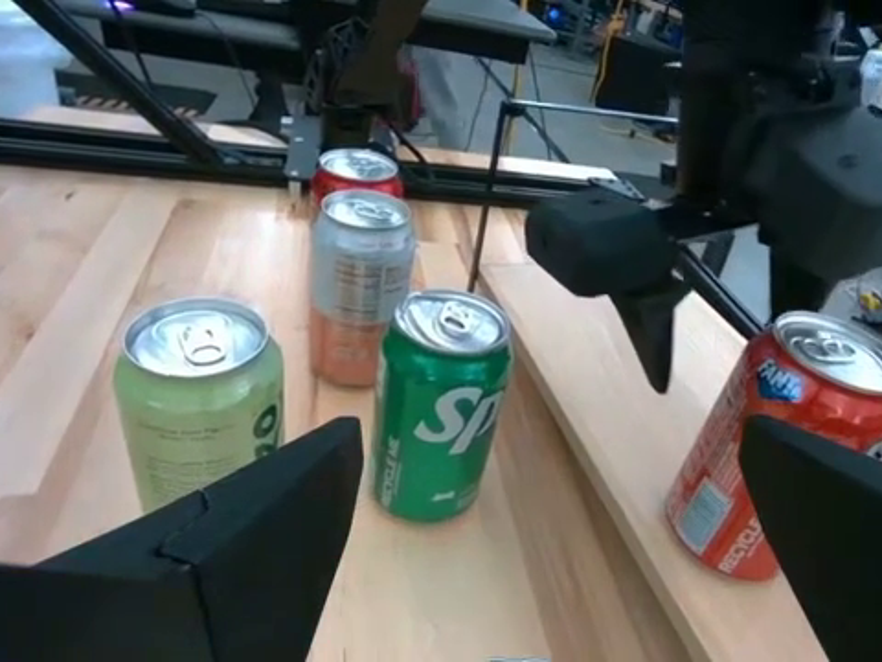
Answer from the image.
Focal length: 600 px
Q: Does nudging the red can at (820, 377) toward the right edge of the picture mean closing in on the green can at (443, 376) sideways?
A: No
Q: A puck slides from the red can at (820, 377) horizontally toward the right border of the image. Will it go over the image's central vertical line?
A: No
